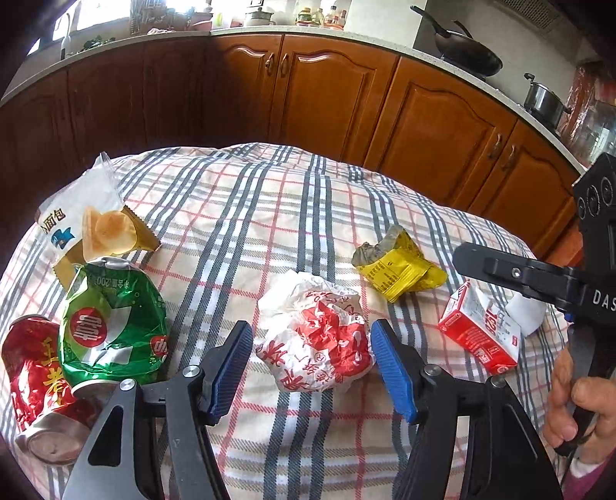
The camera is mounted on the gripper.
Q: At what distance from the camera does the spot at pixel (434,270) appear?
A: ~16.4 centimeters
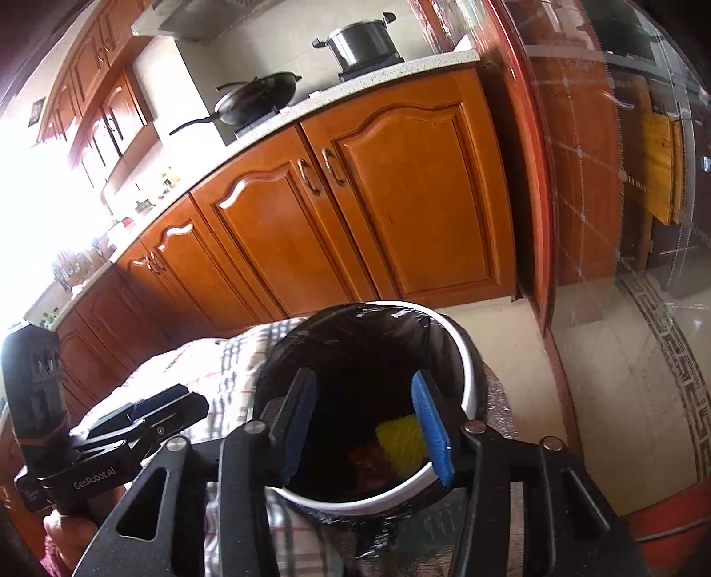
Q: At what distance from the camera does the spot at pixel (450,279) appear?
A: ~77.4 centimeters
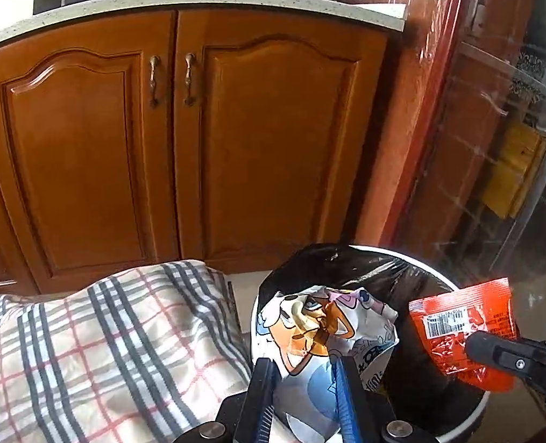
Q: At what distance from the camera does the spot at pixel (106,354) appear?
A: ~21.8 centimeters
